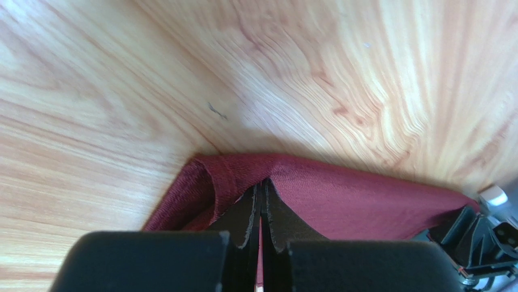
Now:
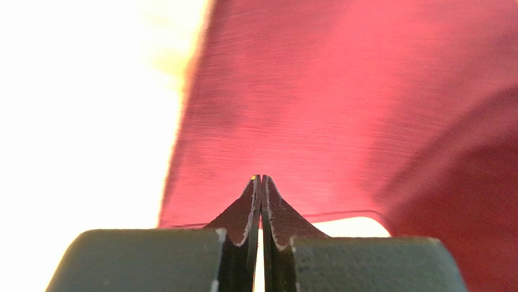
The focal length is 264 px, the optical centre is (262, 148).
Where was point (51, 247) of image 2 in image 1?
out of view
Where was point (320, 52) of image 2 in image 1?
hidden
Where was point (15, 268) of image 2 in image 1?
out of view
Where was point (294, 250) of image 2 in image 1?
on the gripper
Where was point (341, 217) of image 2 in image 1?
out of view
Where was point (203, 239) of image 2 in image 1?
on the gripper
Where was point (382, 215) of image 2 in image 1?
out of view
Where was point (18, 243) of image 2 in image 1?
out of view
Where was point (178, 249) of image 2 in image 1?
on the gripper
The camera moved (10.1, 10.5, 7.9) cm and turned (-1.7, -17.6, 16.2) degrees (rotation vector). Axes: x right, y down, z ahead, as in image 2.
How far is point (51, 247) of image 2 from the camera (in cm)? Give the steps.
In image 1: out of view, so can't triangulate
Depth by eye: about 17.9 cm
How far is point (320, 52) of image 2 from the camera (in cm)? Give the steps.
In image 1: hidden, so can't triangulate
Depth by eye: about 15.3 cm
